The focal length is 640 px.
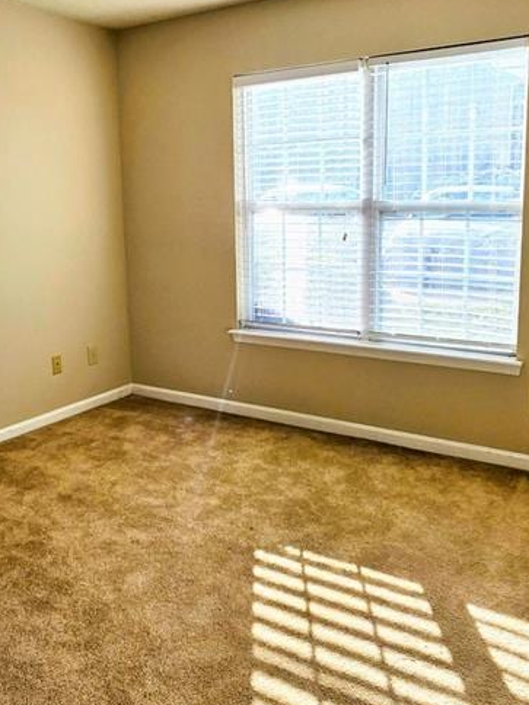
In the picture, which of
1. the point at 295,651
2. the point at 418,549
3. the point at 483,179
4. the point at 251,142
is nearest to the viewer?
the point at 295,651

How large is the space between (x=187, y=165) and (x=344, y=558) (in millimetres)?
2553

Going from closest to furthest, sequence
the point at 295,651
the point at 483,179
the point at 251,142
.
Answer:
the point at 295,651, the point at 483,179, the point at 251,142

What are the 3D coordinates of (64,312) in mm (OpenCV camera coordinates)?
(-1245, -253, 3948)

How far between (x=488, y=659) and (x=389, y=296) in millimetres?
1895

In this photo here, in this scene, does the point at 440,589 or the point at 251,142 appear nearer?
the point at 440,589

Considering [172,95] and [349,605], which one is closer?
[349,605]

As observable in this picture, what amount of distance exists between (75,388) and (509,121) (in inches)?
115

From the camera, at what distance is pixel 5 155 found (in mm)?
3441

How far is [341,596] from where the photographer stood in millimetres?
2236

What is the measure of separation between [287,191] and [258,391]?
122cm

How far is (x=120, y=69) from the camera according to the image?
4.06 meters

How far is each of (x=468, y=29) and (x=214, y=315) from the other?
2.11m

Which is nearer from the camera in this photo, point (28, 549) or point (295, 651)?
point (295, 651)

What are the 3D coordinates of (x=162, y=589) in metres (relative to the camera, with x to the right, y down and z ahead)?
(-0.35, 0.81, 2.27)

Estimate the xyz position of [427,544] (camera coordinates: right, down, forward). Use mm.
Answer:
(623, 729, 2551)

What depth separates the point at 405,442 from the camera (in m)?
3.50

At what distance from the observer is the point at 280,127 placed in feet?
11.7

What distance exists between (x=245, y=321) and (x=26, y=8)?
7.15ft

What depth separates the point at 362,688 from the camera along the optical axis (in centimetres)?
184

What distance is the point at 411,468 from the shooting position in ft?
10.6

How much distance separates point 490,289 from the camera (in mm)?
3133

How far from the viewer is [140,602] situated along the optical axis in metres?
2.20
